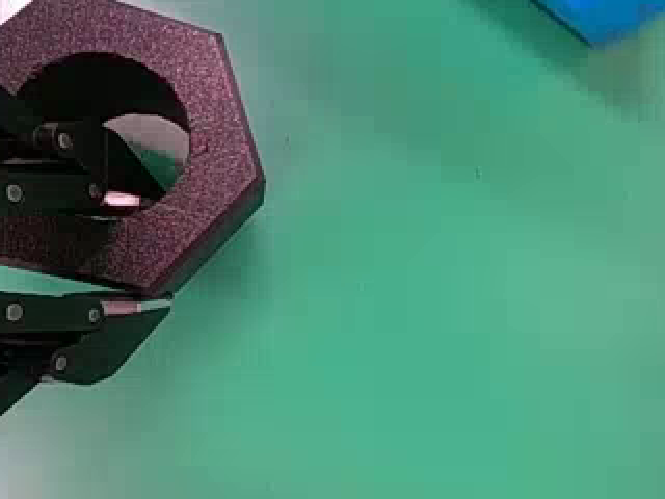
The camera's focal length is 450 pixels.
farther from camera: the surface at (194, 441) or the surface at (447, 468)?
A) the surface at (447, 468)
B) the surface at (194, 441)
A)

Could you work out the distance between the surface at (528, 285) and the surface at (599, 287)?
A) 3.8 centimetres
B) 1.2 centimetres
C) 2.2 centimetres
D) 6.6 centimetres
D)

Estimate how far from the lens the surface at (528, 213) is.
A) 17.0 centimetres
B) 49.1 centimetres
C) 28.9 centimetres
C)

Is it more than 20 centimetres from the camera to the surface at (599, 287)?
A) No
B) Yes
B)

